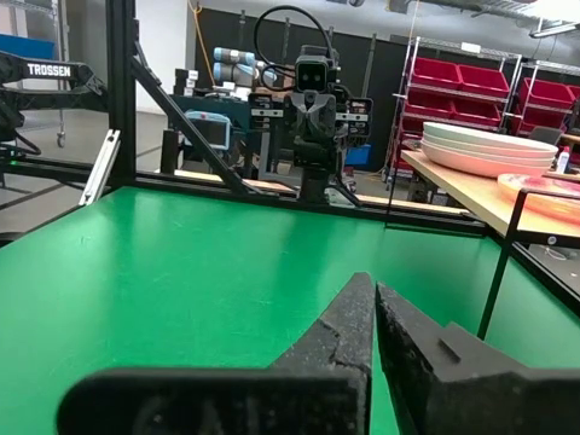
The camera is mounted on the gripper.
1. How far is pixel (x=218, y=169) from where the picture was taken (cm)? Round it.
about 74 centimetres
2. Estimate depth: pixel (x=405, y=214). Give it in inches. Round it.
about 29 inches
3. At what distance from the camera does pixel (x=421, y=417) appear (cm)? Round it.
about 6 centimetres
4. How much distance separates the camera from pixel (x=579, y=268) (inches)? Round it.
about 105 inches
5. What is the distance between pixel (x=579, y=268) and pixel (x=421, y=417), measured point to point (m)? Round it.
about 3.38 metres
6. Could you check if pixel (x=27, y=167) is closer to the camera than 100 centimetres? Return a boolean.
true
